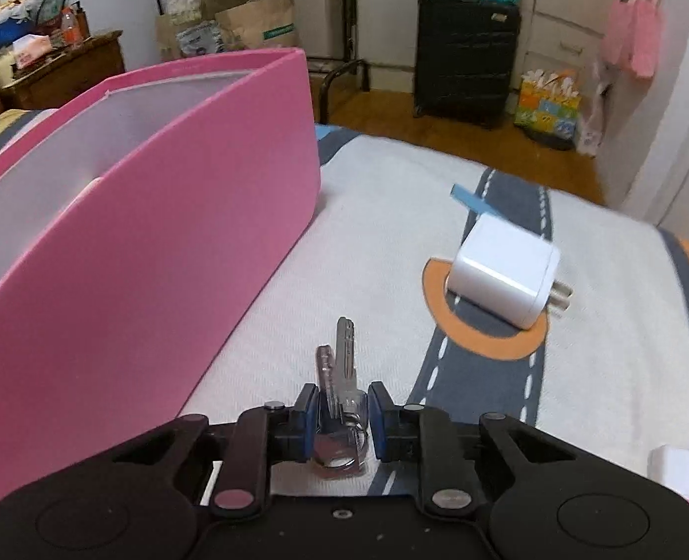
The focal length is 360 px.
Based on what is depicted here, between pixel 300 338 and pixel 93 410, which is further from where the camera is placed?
pixel 300 338

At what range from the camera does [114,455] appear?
0.063m

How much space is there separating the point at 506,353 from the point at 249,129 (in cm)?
16.7

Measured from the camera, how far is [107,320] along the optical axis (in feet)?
0.353

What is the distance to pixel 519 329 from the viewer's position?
18.6 cm

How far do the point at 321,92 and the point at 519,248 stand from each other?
1213 mm

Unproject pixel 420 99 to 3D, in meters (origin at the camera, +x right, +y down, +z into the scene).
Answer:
(0.291, -0.704, 1.293)

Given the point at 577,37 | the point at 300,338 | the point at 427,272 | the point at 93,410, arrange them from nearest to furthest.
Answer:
the point at 93,410 → the point at 300,338 → the point at 427,272 → the point at 577,37

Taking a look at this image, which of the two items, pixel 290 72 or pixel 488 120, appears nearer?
pixel 290 72

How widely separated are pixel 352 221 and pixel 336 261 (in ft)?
0.127

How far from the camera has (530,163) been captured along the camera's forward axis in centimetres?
114.4

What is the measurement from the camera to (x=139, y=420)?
0.425ft

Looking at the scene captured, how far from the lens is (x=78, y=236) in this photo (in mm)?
90

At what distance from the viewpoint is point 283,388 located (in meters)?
0.169

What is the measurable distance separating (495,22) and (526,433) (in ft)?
4.459

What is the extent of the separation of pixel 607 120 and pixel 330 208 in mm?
1434

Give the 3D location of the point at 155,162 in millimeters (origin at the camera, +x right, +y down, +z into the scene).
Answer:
(-65, -42, 113)

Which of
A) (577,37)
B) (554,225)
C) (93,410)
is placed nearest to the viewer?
(93,410)

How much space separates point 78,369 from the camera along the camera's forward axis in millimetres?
97

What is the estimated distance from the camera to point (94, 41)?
0.850 metres

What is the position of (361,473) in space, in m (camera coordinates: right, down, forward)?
(0.007, 0.073, 0.127)

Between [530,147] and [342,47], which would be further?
[342,47]

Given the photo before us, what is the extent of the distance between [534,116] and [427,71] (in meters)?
0.466
